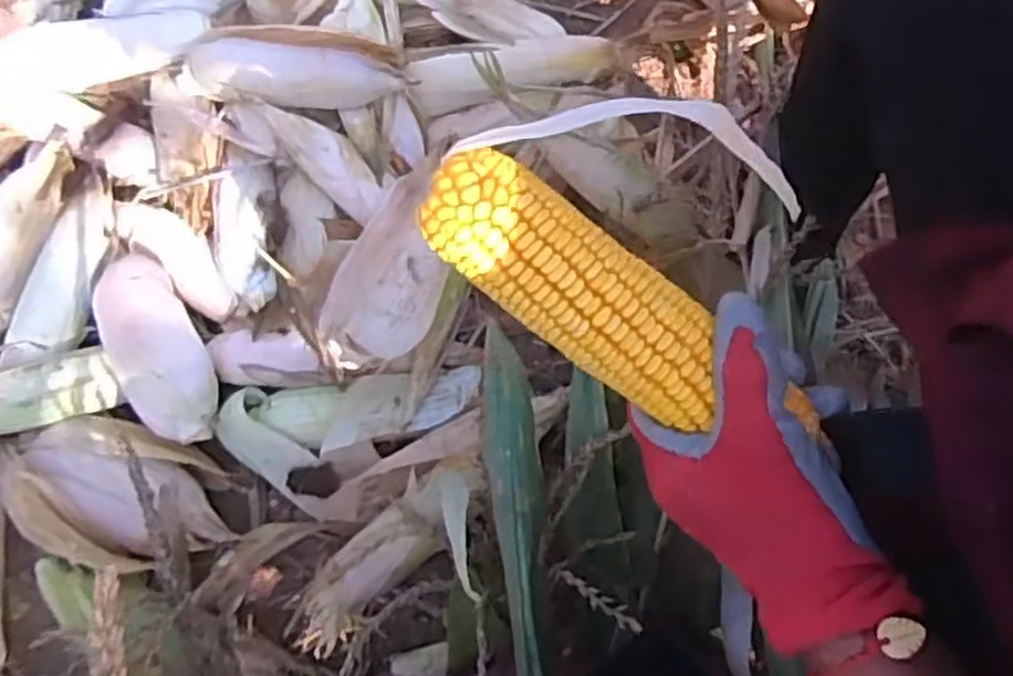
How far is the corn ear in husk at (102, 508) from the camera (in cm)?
65.5
